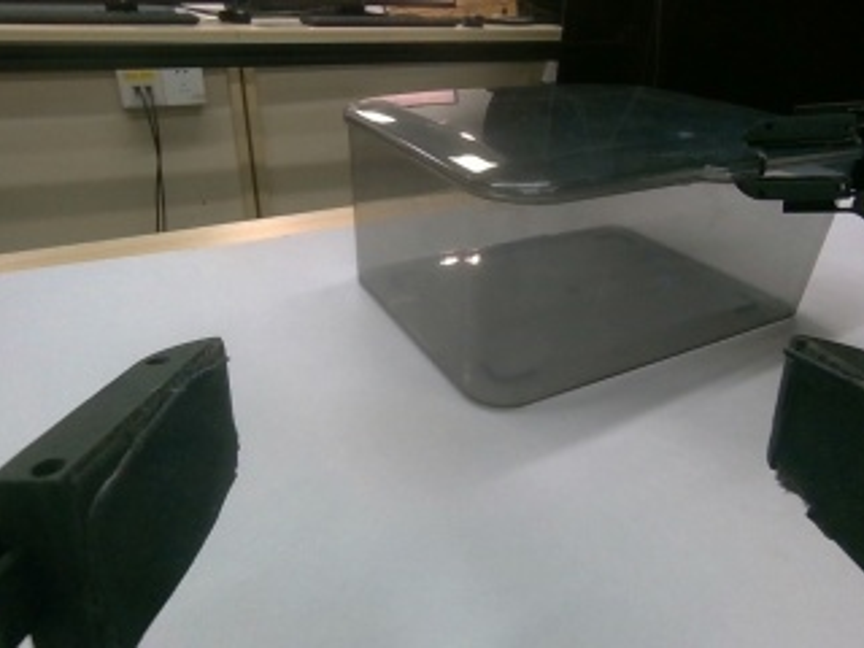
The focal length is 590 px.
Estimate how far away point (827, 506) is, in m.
0.08
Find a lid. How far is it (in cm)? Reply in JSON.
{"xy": [533, 141], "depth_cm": 25.2}
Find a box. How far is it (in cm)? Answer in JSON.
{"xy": [568, 249], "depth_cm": 22.8}
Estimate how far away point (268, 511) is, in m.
0.21
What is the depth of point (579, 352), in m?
0.26
